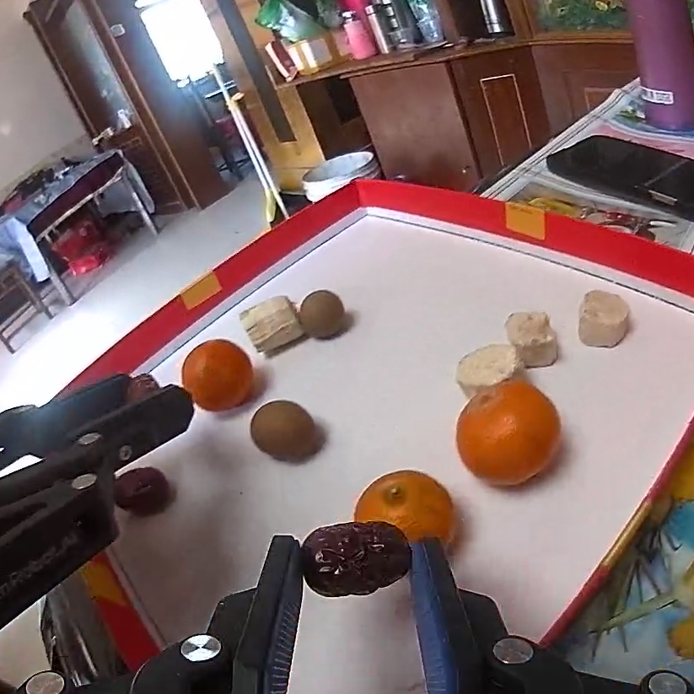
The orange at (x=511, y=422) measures 35 mm across.
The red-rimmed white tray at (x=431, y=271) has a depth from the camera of 275 mm.
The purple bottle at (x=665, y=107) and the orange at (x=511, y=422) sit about 427 mm from each other.
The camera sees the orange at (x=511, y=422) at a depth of 156 mm.
